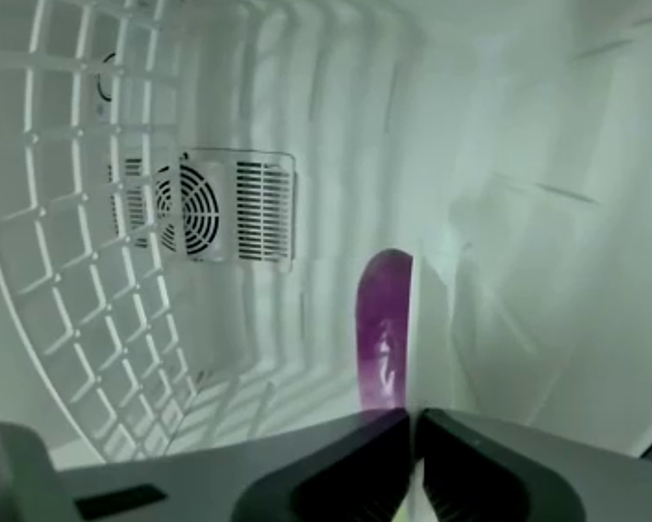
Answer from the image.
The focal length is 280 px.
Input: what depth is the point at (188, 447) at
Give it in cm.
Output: 23.1 centimetres.
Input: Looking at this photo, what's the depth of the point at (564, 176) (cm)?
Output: 9.1 centimetres.
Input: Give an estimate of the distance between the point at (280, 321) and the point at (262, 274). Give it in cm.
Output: 5.4 centimetres.
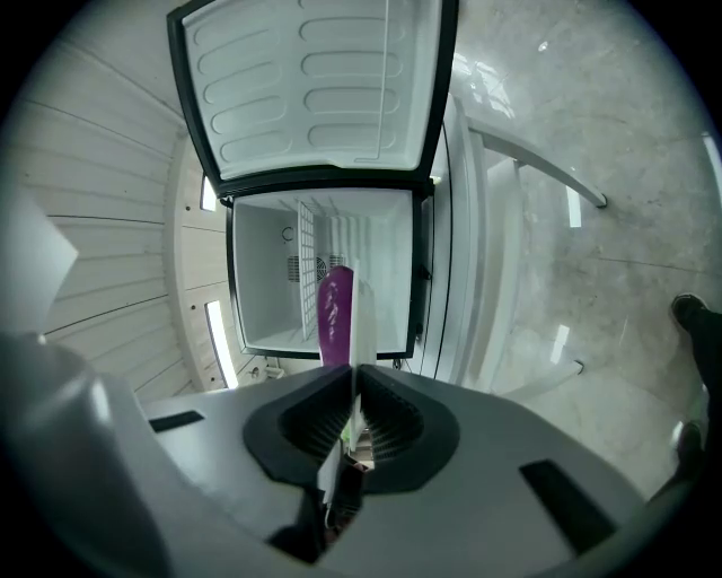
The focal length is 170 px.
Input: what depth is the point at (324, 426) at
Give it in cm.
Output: 7.7 centimetres.
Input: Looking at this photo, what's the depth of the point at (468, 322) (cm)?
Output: 26.2 centimetres.
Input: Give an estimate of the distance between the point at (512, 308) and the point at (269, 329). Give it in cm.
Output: 67.5 centimetres.
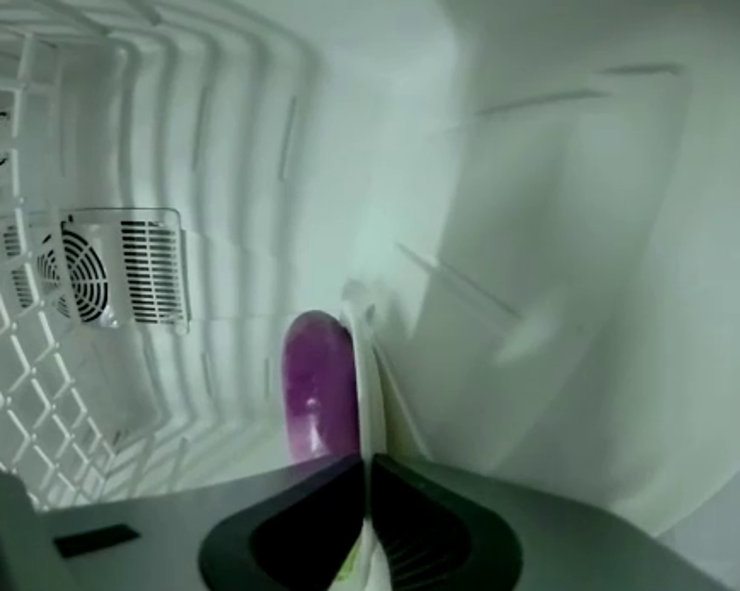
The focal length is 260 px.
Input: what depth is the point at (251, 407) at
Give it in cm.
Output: 25.0 centimetres.
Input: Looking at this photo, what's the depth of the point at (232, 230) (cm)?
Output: 18.0 centimetres.
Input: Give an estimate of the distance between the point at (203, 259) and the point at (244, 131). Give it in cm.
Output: 9.7 centimetres.
